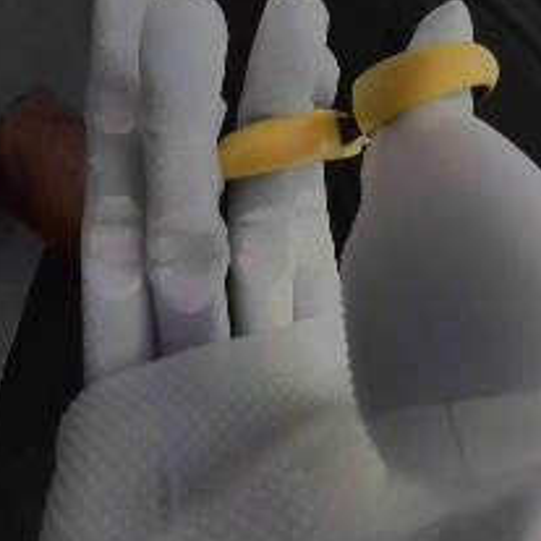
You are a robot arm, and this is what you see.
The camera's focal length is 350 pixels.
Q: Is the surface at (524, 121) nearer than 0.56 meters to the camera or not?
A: No.
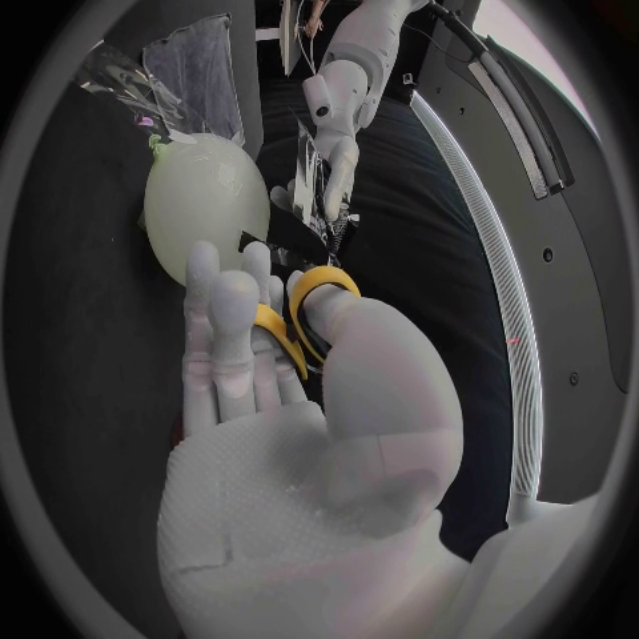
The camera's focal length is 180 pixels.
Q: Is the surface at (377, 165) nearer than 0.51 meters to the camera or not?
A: No.
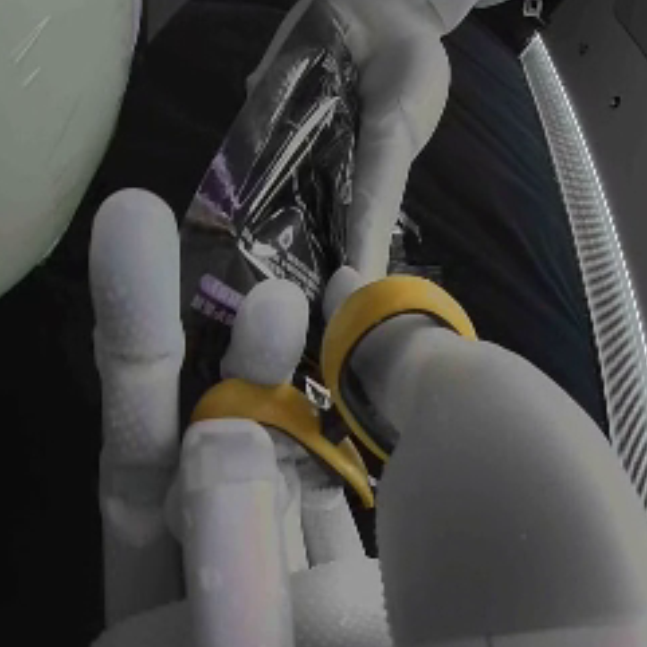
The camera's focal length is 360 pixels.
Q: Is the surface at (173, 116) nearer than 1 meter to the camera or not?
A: Yes.
